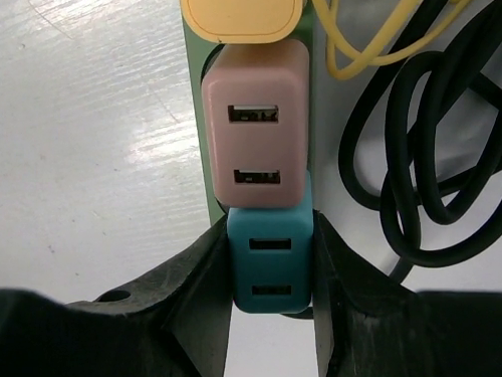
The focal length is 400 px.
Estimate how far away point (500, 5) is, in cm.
12.9
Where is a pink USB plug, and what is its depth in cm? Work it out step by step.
Position in the image: (255, 88)
Opposite edges: (206, 123), (307, 123)
Apparent size = 307 - 206 = 101 px
Actual size ≈ 2.6 cm
Depth = focal length · actual size / apparent size = 400 · 2.6 / 101 = 10.3 cm
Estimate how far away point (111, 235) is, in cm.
21.8
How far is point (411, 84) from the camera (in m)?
0.133
